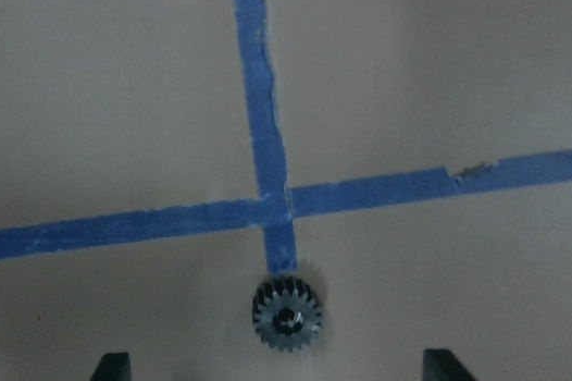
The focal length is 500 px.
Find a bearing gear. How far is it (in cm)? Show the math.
Position in the image: (288, 314)
Edges: (274, 279), (297, 348)
Span in the image = √((297 − 274)² + (348 − 279)²) = 73 px
Physical span ≈ 2.4 cm
Distance = focal length × physical span ÷ span in the image = 500 × 2.4 ÷ 73 = 16.4 cm
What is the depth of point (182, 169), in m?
0.16
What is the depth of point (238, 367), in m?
0.17
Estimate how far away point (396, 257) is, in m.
0.17
